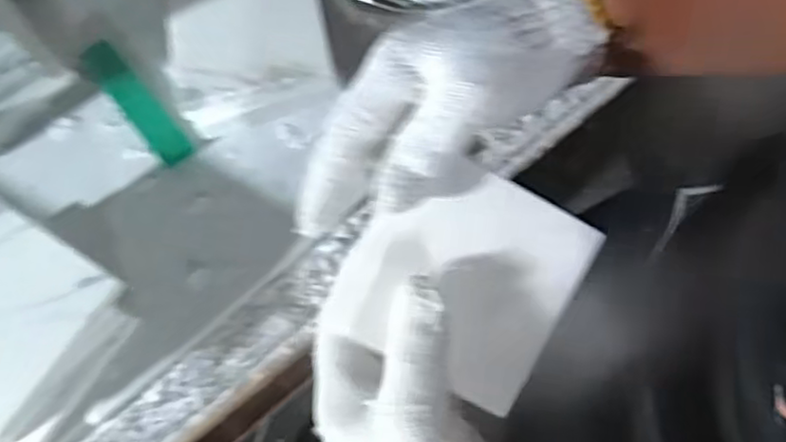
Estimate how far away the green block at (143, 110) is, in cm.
48.9
